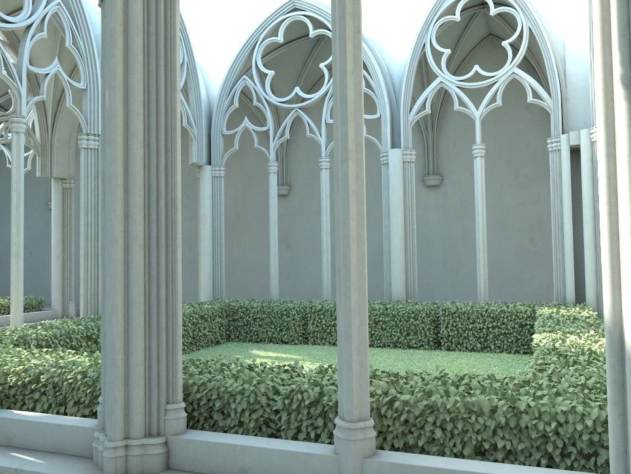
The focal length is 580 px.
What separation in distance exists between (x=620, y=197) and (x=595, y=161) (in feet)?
26.3

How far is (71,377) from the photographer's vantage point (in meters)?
5.07

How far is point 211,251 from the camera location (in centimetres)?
1368

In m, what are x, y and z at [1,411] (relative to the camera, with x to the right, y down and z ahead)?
(-2.64, 1.47, 4.88)

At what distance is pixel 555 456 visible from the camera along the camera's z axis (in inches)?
139

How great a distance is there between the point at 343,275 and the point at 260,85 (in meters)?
10.6

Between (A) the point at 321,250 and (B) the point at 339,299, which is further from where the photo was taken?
(A) the point at 321,250

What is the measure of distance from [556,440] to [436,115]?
13.3 m

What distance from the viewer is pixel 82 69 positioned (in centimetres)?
1003

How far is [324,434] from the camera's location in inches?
161

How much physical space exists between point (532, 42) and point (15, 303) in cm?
1278

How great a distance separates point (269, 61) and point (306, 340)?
8.60 meters

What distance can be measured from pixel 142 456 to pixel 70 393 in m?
1.35

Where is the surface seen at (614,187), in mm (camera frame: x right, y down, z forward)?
(1628, -266, 3147)

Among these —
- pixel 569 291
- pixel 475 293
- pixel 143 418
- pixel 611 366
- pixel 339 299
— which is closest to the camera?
pixel 611 366

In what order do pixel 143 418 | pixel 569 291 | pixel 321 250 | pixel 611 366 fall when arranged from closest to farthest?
pixel 611 366 < pixel 143 418 < pixel 569 291 < pixel 321 250

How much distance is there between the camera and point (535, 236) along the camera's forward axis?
1514 centimetres

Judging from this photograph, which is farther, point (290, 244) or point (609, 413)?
point (290, 244)

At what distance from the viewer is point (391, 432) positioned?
398 centimetres

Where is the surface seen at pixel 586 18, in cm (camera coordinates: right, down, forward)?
(542, -437, 1158)

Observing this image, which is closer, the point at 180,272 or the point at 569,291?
the point at 180,272

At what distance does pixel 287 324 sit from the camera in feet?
39.6

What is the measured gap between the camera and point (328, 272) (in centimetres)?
1277
